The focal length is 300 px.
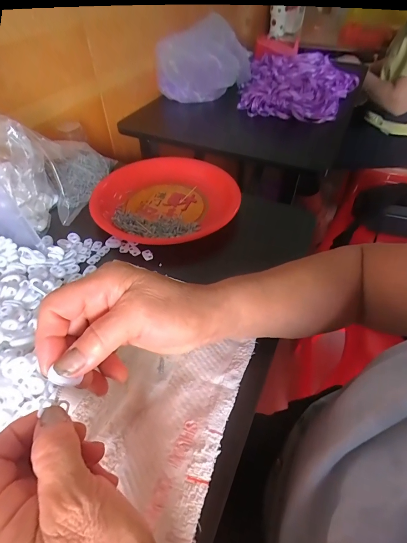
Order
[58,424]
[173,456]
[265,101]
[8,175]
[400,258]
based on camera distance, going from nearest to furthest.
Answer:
[58,424] < [173,456] < [400,258] < [8,175] < [265,101]

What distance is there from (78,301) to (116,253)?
227 mm

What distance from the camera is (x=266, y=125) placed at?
76.6cm

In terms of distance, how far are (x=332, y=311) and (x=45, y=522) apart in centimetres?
27.5

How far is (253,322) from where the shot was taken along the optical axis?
26.8 centimetres

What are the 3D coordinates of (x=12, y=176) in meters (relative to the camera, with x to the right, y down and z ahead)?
(-0.236, -0.117, 0.376)

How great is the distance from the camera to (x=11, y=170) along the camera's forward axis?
0.371 meters

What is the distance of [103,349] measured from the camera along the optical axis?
198 mm

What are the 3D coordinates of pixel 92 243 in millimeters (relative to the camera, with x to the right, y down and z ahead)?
(-159, -40, 435)

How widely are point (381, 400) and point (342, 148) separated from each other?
0.966 meters

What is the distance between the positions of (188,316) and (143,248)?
0.231 meters

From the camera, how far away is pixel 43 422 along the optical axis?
17.9cm

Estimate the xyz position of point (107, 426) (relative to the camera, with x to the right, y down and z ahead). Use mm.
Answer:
(-83, 134, 262)

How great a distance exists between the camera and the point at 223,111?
0.784 metres

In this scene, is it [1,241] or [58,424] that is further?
[1,241]

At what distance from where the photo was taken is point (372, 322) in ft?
1.112

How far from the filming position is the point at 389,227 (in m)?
0.887

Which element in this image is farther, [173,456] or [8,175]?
[8,175]

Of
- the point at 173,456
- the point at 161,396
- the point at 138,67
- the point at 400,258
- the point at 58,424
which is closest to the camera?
the point at 58,424

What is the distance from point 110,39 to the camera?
30.03 inches

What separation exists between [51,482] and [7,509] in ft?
0.066

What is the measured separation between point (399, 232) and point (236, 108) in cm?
58.0
